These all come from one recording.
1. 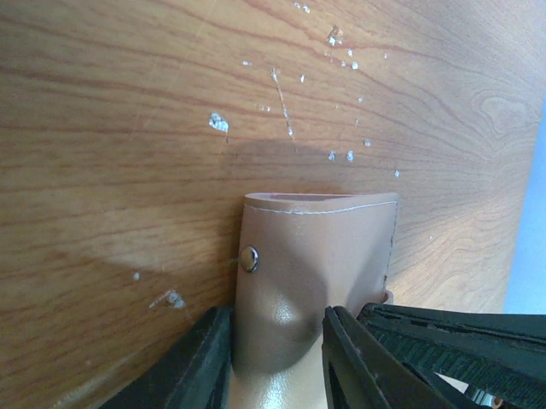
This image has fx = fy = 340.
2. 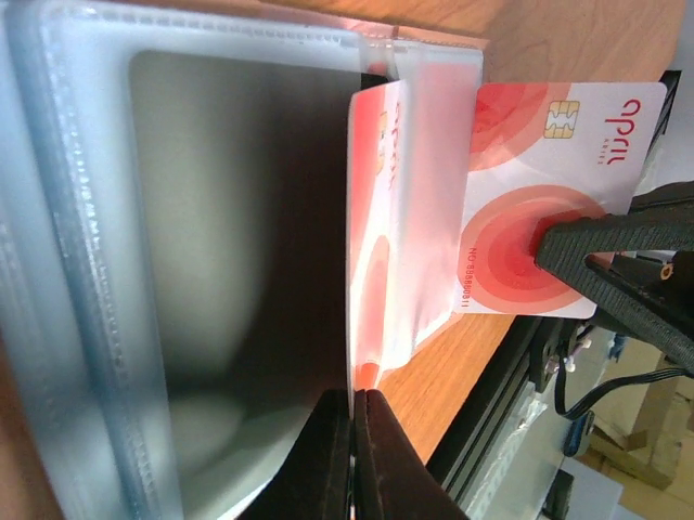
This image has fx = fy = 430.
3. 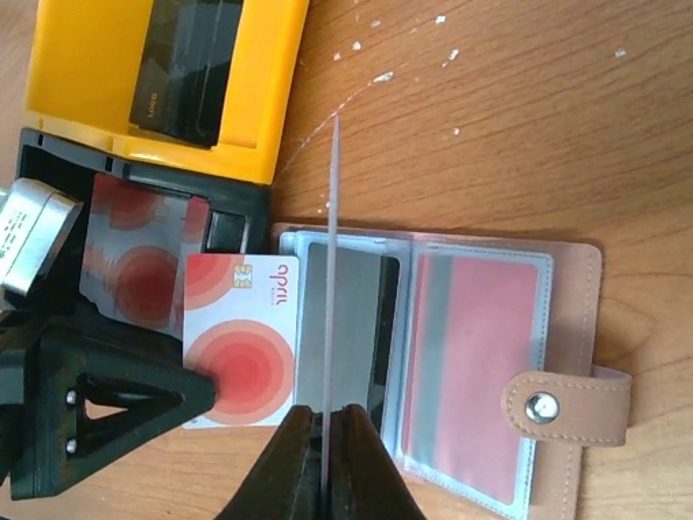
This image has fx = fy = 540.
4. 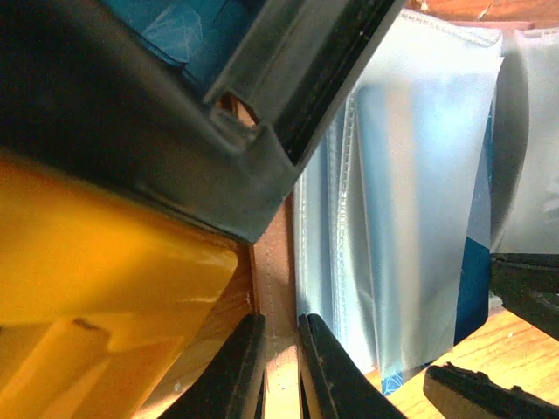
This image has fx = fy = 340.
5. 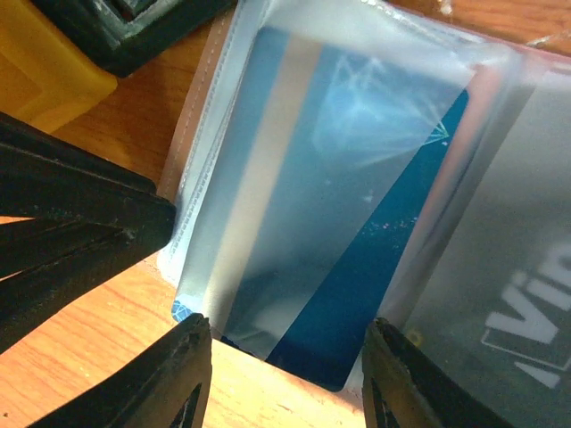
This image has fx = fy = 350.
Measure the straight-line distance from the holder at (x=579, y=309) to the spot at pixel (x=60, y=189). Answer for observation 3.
about 0.281 metres
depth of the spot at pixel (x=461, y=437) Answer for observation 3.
about 0.210 metres
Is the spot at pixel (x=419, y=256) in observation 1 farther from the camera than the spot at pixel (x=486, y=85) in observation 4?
yep
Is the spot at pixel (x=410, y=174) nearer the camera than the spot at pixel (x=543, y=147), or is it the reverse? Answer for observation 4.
the spot at pixel (x=410, y=174)
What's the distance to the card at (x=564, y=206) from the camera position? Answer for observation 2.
about 0.142 metres
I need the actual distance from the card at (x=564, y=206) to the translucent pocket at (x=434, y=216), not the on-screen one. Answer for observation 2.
about 0.050 metres
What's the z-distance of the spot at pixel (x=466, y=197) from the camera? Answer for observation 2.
about 0.142 metres
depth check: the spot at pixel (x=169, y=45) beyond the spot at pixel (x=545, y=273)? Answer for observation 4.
nope
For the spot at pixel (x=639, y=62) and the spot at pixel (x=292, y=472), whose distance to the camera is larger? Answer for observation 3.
the spot at pixel (x=639, y=62)
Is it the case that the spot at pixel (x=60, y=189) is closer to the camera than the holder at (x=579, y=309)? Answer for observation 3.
nope
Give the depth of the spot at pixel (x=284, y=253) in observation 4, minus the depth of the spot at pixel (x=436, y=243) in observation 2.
-0.046 metres
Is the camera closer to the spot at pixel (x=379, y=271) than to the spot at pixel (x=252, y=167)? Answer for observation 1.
nope
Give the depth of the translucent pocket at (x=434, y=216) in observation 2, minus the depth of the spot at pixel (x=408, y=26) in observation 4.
0.042 metres
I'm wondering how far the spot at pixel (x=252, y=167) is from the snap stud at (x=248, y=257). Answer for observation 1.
about 0.027 metres
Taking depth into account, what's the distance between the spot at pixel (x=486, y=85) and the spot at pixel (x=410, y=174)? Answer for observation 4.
about 0.037 metres
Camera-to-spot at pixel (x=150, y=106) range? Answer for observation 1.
about 0.073 metres
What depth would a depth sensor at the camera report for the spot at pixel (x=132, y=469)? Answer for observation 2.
about 0.075 metres
